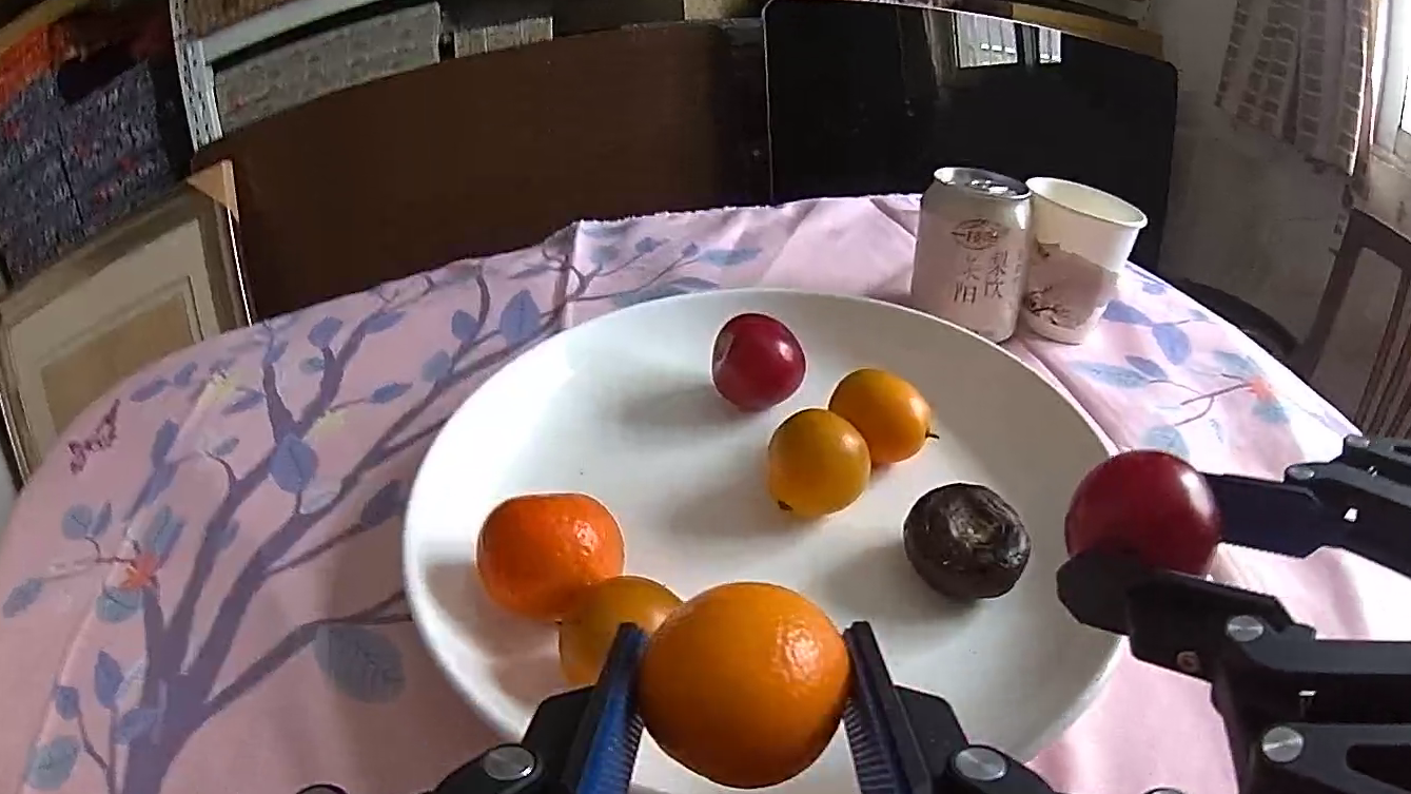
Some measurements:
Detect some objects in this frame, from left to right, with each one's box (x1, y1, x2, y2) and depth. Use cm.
1. red tomato: [711, 313, 806, 411], 26.1 cm
2. dark wrinkled fruit: [903, 483, 1031, 601], 19.4 cm
3. beverage can: [910, 167, 1031, 341], 30.7 cm
4. paper cup: [1021, 178, 1148, 343], 29.5 cm

